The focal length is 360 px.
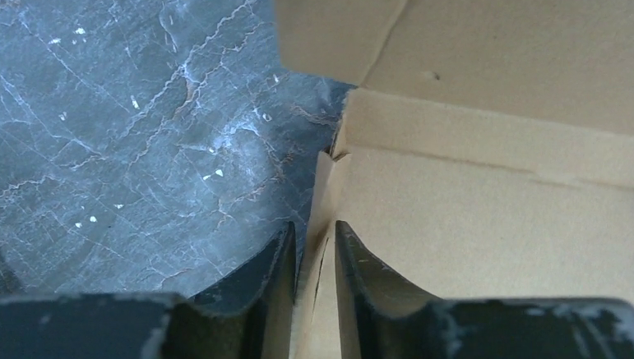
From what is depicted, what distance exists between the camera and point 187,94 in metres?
0.144

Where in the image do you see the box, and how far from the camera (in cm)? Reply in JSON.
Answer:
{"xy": [491, 235], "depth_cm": 16.0}

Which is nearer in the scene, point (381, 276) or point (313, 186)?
point (381, 276)

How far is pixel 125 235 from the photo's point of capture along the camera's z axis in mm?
159

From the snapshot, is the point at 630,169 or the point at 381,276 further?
the point at 630,169

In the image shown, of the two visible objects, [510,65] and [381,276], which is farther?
[510,65]

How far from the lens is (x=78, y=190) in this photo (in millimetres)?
153

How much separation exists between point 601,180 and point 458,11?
3.81 inches

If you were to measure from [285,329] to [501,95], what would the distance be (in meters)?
0.124

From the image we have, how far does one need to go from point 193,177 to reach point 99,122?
43mm

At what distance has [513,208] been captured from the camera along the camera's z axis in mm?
157

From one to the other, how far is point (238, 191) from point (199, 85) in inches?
1.83

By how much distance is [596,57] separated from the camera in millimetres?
138

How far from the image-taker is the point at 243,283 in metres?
0.083

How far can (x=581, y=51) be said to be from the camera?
138mm

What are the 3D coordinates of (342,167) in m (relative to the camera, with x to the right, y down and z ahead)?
(0.011, -0.005, 0.150)

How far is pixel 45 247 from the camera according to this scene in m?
0.159

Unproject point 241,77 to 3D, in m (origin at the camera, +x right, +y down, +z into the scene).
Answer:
(-0.030, -0.041, 0.143)
